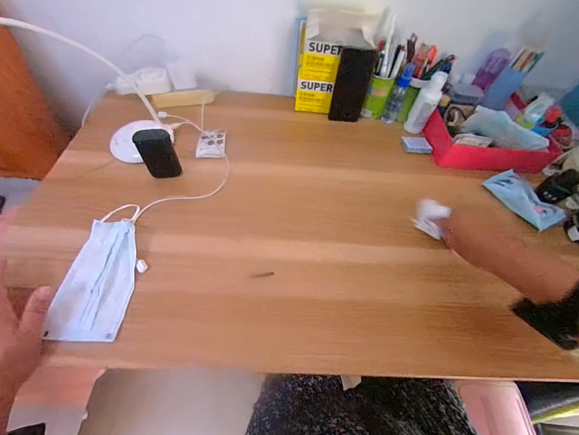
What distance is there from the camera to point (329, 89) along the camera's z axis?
1.856ft

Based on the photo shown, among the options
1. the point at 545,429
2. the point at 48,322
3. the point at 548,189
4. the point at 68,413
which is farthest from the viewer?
the point at 545,429

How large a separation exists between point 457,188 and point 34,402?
106.2cm

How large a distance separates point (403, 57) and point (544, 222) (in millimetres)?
399

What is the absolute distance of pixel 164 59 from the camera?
54.0 centimetres

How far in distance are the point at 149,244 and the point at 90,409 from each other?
2.455 ft

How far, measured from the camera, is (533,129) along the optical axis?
49.9cm

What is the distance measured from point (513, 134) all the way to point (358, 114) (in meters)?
0.293

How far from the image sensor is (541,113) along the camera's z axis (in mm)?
474

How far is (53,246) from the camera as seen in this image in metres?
0.409

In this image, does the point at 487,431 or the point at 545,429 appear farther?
the point at 545,429

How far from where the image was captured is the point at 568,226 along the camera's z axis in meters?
0.456

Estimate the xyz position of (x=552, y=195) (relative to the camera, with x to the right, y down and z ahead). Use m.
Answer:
(0.484, -0.041, 0.482)

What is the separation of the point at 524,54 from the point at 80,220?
853 millimetres

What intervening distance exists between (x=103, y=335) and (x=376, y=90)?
2.082 ft

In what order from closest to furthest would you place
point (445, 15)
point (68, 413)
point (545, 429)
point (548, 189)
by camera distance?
point (548, 189) → point (445, 15) → point (68, 413) → point (545, 429)

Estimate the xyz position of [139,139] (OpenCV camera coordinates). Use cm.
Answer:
(-23.6, -12.3, 41.4)

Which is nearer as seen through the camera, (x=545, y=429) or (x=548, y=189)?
(x=548, y=189)

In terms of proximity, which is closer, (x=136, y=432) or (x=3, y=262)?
(x=3, y=262)

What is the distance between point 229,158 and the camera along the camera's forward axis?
561mm

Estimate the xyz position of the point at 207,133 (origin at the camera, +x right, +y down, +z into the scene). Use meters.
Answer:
(-0.169, -0.172, 0.539)

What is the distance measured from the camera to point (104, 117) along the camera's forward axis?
515 mm

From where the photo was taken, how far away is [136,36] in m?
0.504
